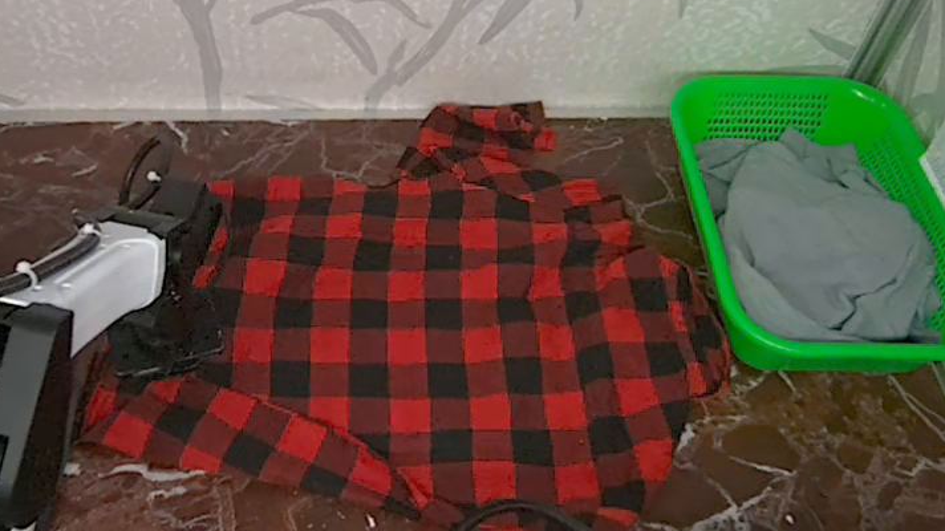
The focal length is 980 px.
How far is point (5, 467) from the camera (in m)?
0.540
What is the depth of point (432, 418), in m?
0.978
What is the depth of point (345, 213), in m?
1.112
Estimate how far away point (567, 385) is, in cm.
99.8
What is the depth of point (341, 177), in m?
1.187
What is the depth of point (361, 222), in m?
1.108
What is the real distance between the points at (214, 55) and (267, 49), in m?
0.068
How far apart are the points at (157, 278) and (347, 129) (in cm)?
54.7
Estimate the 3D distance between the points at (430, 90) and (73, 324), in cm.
77.7
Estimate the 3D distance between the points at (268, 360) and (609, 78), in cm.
58.5
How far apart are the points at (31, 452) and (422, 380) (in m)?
0.542
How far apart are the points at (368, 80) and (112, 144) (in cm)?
33.5
